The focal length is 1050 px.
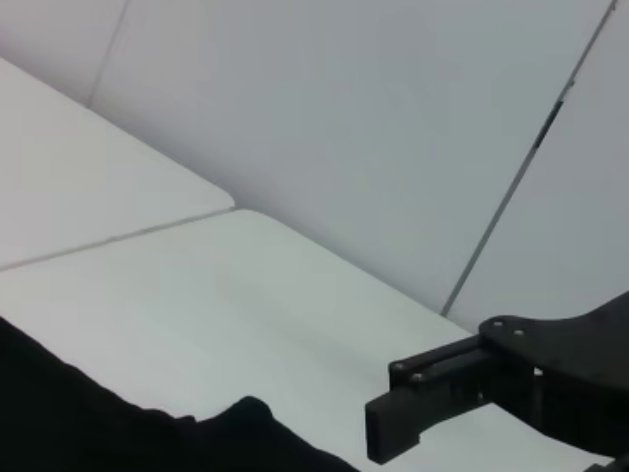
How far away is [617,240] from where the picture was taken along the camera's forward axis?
2.660 ft

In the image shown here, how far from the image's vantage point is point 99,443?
0.47m

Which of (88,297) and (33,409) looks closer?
(33,409)

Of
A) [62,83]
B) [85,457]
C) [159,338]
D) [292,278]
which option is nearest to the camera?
[85,457]

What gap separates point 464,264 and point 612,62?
0.19 meters

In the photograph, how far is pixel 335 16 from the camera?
85.9 cm

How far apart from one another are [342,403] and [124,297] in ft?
0.48

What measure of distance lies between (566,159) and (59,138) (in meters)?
0.39

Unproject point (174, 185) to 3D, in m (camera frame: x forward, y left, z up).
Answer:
(0.853, 0.113, 0.041)

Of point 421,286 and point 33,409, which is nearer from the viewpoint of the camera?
point 33,409

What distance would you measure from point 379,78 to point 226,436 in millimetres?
416

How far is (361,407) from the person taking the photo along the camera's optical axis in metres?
0.64

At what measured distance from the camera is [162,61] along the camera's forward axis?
0.92 m

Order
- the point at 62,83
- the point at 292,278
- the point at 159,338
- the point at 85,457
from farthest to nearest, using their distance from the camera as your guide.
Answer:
the point at 62,83 > the point at 292,278 > the point at 159,338 > the point at 85,457

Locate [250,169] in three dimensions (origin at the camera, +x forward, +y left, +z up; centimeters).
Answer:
(90.7, 5.5, 5.7)

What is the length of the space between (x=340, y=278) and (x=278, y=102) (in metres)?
0.16

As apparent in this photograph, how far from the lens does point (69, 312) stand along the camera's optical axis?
1.910 ft

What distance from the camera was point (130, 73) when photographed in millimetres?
931

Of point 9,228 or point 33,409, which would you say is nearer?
point 33,409

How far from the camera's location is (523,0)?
2.642 ft

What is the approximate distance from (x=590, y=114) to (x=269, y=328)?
305mm

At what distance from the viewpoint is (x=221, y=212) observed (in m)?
0.85

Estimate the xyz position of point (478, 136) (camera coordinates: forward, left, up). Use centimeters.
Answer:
(83.5, -12.9, 7.8)
